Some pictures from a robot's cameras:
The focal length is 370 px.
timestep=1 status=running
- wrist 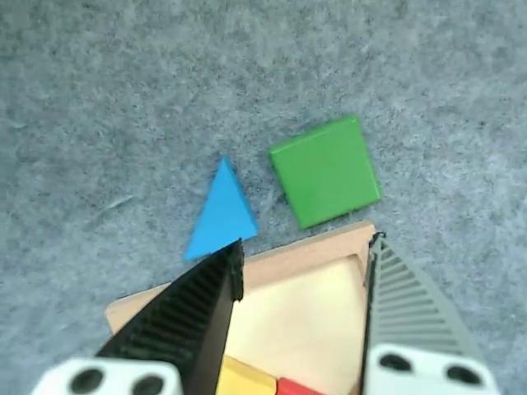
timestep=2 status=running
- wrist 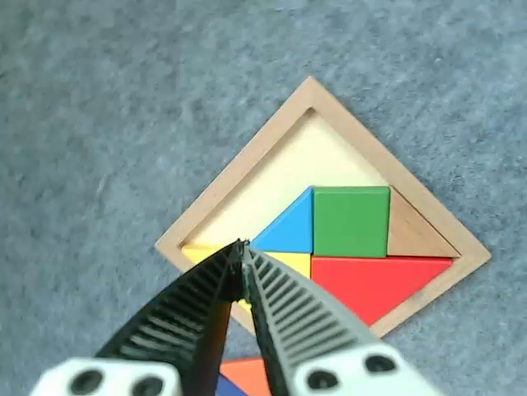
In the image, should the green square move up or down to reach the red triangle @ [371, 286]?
down

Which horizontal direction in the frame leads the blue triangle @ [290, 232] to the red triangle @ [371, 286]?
right

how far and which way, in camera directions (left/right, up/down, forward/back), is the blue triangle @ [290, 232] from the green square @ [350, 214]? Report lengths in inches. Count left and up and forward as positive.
(1.1, -0.4, 0.3)

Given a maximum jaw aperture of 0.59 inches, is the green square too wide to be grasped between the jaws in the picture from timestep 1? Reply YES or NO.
YES.

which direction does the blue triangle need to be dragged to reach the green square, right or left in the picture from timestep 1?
right

